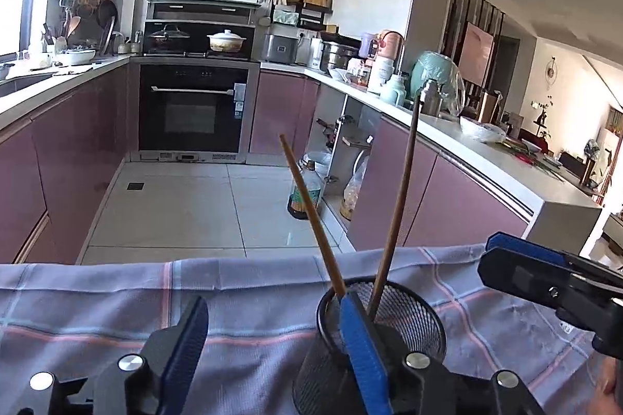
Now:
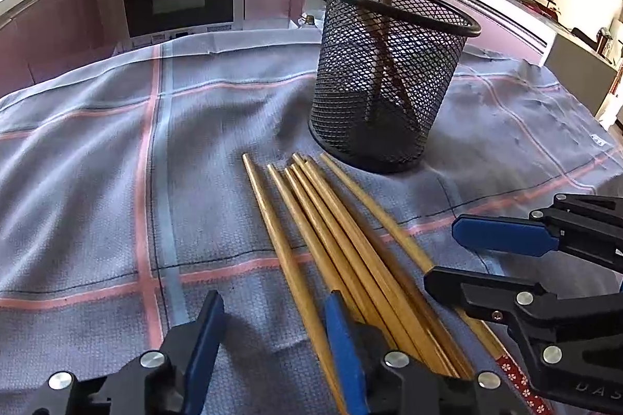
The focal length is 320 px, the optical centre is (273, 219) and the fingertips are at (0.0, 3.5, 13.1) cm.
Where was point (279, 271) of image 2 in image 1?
out of view
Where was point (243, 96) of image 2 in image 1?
[241, 356]
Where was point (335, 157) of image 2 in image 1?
out of view
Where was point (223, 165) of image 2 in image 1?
out of view
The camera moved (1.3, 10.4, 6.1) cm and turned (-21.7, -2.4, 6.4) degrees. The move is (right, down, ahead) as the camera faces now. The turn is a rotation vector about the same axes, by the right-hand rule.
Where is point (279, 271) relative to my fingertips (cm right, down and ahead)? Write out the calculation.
Same point in image 1: out of view, so can't triangulate
Depth by eye ≈ 13.6 cm
Right of the camera = (x - centre x) · depth / focal length = (279 - 273) · 13.6 / 320 = 0.3 cm
Down from the camera = (y - centre y) · depth / focal length = (271 - 219) · 13.6 / 320 = 2.2 cm
From the fingertips = (right, down, depth) - fingertips = (0.3, 2.2, 13.6) - (0.0, 3.5, 13.1) = (0.3, -1.3, 0.5) cm
Between the fingers? maybe
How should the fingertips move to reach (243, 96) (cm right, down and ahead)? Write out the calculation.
Same point in image 1: (241, 356)
Lens distortion: too large to triangulate
Depth by eye ≈ 21.4 cm
Right of the camera ≈ -2.1 cm
Down from the camera ≈ -8.7 cm
From the fingertips = (right, down, depth) - fingertips = (-2.1, -8.7, 21.4) - (0.0, 3.5, 13.1) = (-2.1, -12.2, 8.3) cm
Between the fingers? no
